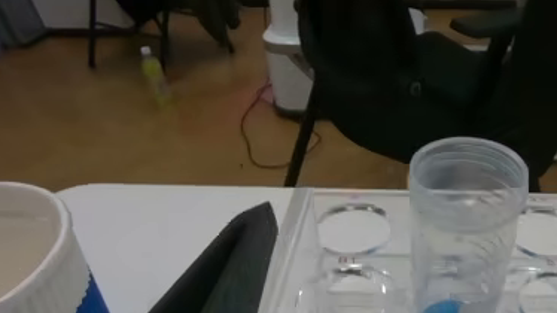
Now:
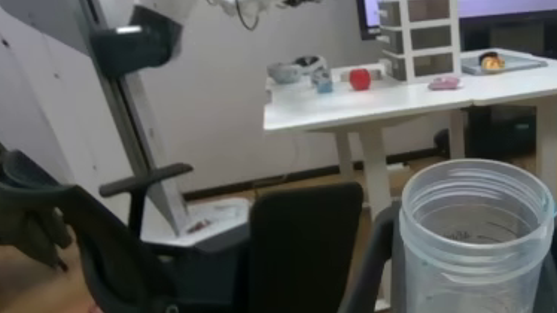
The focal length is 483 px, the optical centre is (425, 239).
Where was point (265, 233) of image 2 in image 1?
[536, 19]
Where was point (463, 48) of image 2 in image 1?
out of view
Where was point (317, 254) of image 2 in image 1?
out of view
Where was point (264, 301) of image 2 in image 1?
[507, 101]
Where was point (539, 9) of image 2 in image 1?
out of view
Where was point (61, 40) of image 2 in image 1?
out of view
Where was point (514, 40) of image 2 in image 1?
out of view
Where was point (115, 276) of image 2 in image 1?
[341, 45]
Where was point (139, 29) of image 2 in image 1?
out of view
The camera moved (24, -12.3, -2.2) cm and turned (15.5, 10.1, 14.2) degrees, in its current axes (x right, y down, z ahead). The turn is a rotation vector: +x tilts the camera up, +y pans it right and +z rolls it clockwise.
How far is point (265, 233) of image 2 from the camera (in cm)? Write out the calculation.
Match in image 1: (536, 19)
Lens distortion: small
Without the rotation = (536, 19) rotated by (-15.5, -10.1, -14.2) degrees = (408, 156)
Shift in x = 408 − 265 = 143 px
Pixels from centre = 408 − 425 = -17 px
Depth = (focal length × move right − pixels from centre × move ahead) ÷ shift = (483 × 24 − (-17) × (-2.2)) ÷ 143 = (11592 − 37.4) ÷ 143 = 11554.6 ÷ 143 = 80.8 cm
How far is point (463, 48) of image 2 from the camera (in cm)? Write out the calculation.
Match in image 1: out of view, so can't triangulate
Depth by eye ≈ 285.8 cm
